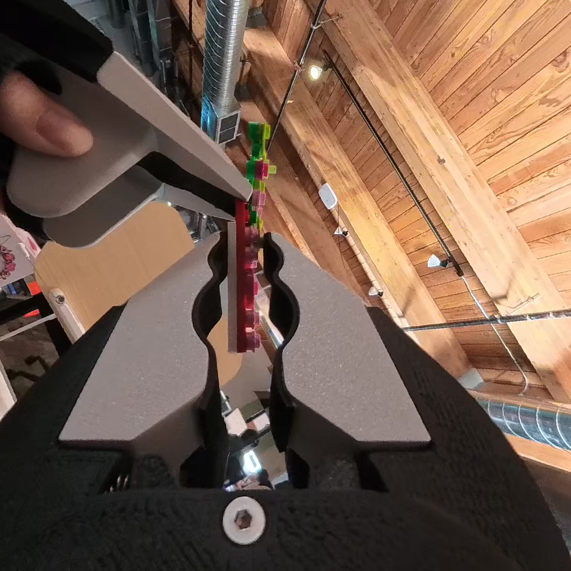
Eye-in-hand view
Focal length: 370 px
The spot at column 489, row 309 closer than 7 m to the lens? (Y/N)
Y
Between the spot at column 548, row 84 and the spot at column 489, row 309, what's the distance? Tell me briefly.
Around 1.81 m, point to point.
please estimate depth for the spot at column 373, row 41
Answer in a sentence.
I'd estimate 2.75 m.
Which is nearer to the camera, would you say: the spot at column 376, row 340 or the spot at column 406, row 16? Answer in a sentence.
The spot at column 376, row 340 is the nearer one.
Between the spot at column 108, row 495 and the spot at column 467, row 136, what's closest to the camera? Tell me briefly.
The spot at column 108, row 495, it seems.
